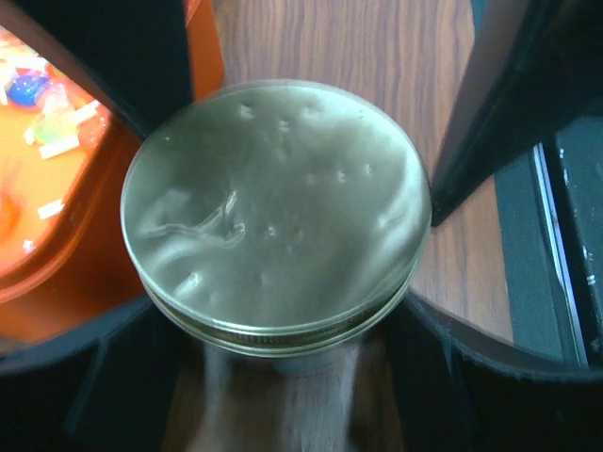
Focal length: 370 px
Q: Tell me the distance from the viewpoint to the gold lid near x=273, y=207. In inches, please. No need to be exact.
A: 4 inches
